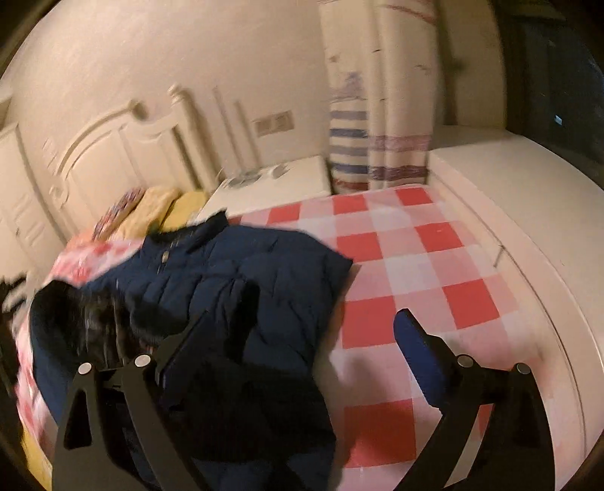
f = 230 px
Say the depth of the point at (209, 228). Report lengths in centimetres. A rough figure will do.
36
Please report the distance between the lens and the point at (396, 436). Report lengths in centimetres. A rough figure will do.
13
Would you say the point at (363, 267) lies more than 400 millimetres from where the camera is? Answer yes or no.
no
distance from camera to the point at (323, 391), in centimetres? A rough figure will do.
17
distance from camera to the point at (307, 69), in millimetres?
778
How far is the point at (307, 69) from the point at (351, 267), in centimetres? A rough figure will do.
94
